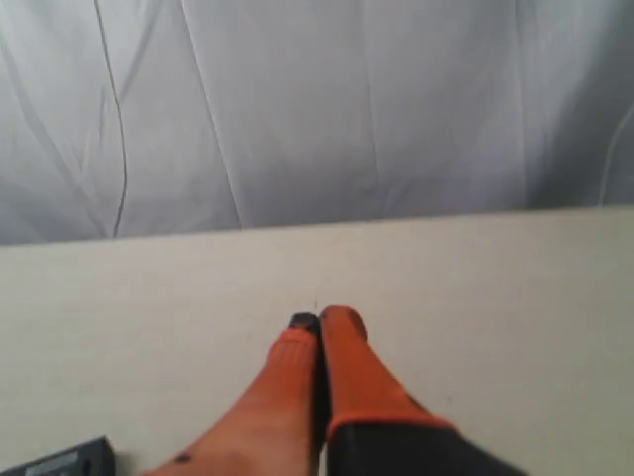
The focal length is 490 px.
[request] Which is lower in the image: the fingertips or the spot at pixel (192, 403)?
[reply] the spot at pixel (192, 403)
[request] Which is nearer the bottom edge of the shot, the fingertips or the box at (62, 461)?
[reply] the box at (62, 461)
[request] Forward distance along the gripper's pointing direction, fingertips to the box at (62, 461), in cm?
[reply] around 19.4 cm
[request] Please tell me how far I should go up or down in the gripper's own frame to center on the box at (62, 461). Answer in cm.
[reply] down 23.7 cm
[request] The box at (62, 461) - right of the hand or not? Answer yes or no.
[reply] no
